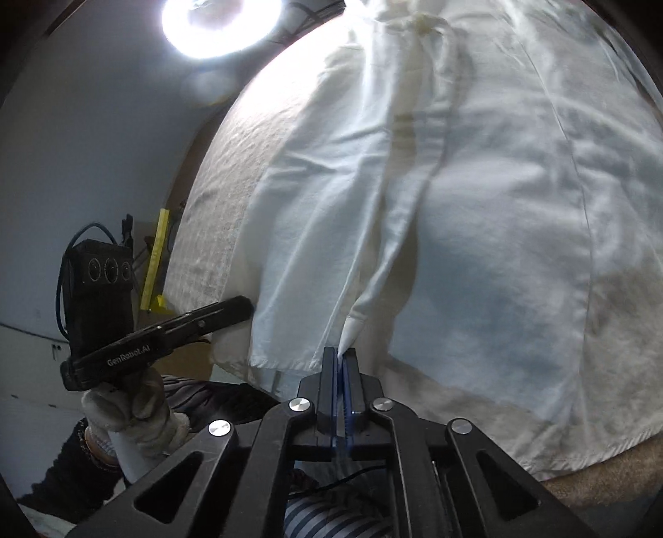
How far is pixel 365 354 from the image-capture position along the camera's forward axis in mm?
137

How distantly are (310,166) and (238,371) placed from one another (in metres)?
0.181

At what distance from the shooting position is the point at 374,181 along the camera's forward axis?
5.44 inches

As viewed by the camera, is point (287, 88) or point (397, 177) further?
point (287, 88)

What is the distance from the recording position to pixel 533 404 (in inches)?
2.90

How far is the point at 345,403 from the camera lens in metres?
0.079

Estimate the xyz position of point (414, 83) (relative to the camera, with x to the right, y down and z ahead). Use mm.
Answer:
(63, -155, 140)

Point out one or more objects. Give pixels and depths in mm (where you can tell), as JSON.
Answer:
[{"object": "garment", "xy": [476, 228], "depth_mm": 104}, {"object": "bright ring lamp", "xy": [222, 28]}, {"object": "white wall", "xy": [83, 145]}, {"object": "yellow strip", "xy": [155, 257], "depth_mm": 650}]

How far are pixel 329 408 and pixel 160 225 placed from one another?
82.9 centimetres

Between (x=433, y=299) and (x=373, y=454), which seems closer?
(x=373, y=454)

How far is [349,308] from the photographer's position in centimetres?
13.3

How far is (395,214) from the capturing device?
0.127 m

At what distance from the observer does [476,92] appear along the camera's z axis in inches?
4.37

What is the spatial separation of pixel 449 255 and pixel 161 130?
9.565ft

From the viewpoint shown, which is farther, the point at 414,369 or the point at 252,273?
the point at 252,273

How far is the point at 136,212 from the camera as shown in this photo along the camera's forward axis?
195.9cm

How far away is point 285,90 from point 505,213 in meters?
0.339

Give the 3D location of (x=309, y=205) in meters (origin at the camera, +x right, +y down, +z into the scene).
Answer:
(-0.015, -0.058, 0.171)
